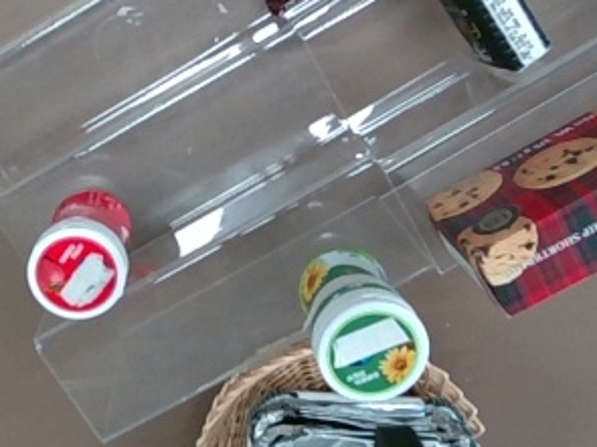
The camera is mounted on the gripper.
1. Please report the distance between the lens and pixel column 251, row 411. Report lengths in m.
0.601 metres
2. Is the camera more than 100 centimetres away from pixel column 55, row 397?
no
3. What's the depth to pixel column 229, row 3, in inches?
21.1 inches
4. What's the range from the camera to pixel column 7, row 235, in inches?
21.1 inches
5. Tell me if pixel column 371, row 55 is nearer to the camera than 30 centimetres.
no
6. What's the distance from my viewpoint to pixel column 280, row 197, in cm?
55.3 centimetres
